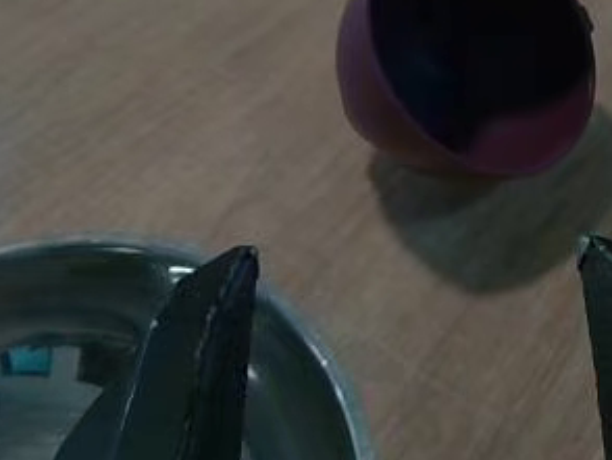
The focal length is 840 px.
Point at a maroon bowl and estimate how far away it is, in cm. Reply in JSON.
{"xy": [465, 48], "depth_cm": 33.0}
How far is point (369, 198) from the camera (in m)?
0.35
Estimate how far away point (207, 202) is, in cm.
35.3
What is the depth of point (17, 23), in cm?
46.9
